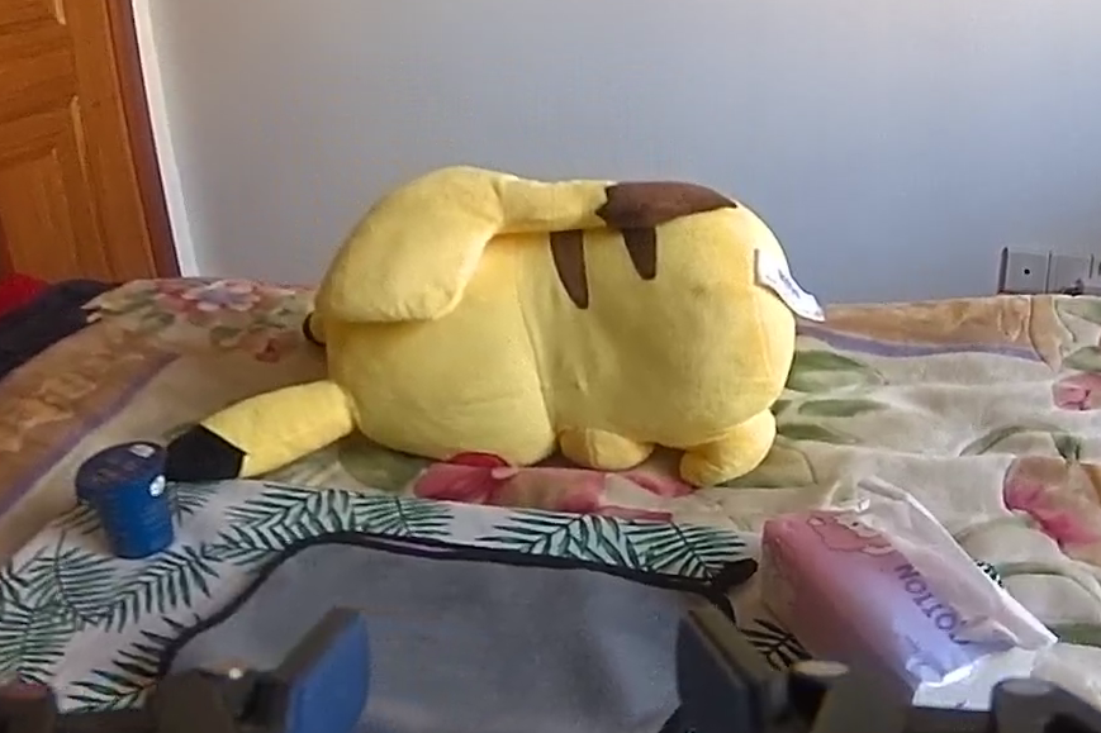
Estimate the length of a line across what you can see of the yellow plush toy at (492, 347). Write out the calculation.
True size ≈ 22.1 cm
Edges: (491, 453), (494, 173)
Apparent size = √((494 − 491)² + (453 − 173)²) = 280 px
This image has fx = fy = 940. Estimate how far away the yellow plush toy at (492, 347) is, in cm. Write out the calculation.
Distance from the camera = focal length × true size / apparent size = 940 × 22.1 / 280 = 74.2 cm
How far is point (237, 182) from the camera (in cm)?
198.4
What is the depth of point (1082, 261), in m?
1.48
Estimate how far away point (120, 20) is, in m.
1.78
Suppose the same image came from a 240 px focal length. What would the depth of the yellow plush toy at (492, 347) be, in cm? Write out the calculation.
Distance from the camera = focal length × true size / apparent size = 240 × 22.1 / 280 = 18.9 cm
